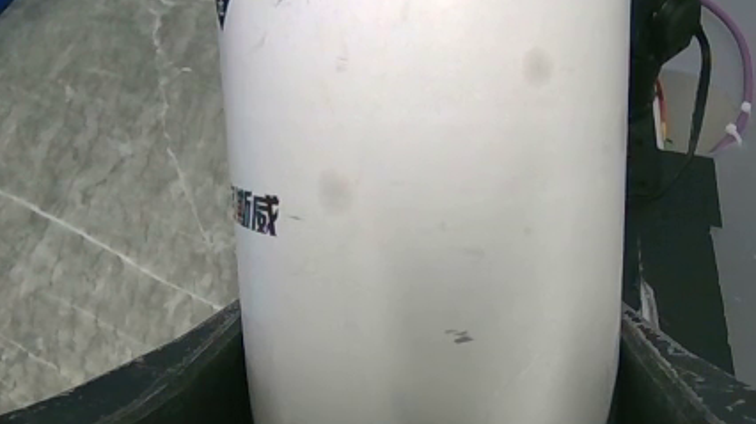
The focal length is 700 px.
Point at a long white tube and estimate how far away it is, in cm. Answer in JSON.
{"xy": [441, 204], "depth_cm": 8.5}
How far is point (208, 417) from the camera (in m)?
0.100
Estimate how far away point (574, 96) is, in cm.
9.0
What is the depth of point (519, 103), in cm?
8.5
